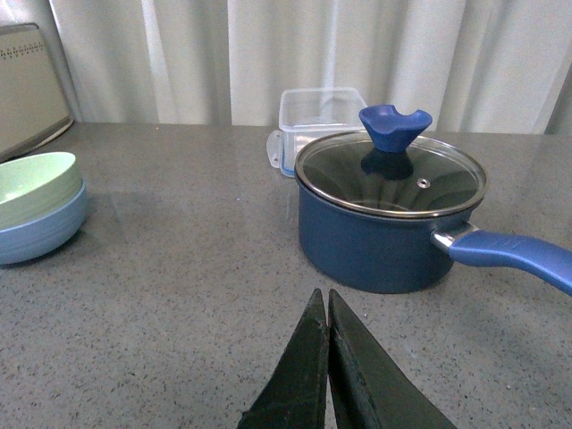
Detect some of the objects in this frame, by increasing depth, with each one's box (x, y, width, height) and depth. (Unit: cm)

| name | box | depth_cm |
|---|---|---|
| blue pot with lid | [295, 105, 277, 191] | 26.6 |
| blue bowl | [0, 182, 88, 83] | 31.8 |
| green bowl | [0, 152, 82, 78] | 39.3 |
| beige box | [0, 24, 73, 138] | 59.2 |
| clear plastic container | [266, 88, 100, 89] | 66.4 |

